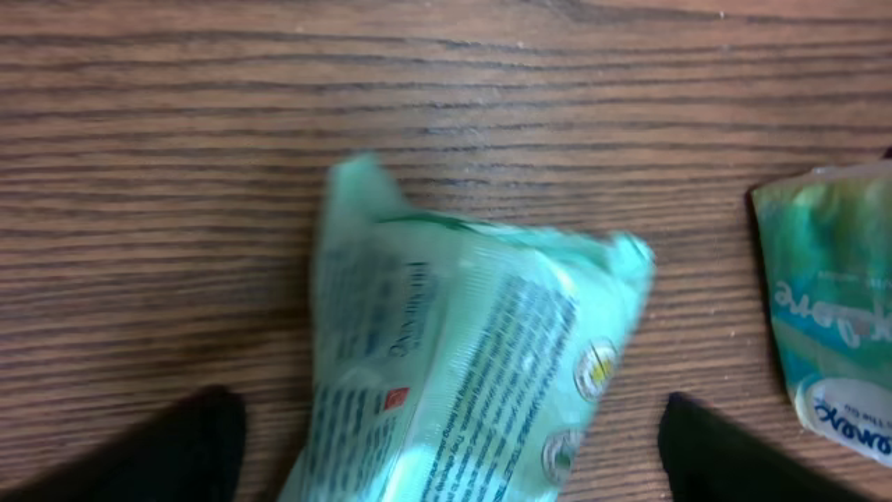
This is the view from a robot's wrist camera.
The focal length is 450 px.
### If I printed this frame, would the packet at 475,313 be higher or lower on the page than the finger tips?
The packet at 475,313 is higher in the frame.

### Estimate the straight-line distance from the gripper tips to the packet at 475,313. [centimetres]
Looks like 2 cm.

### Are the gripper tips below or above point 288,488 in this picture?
The gripper tips appear above point 288,488 in the picture.

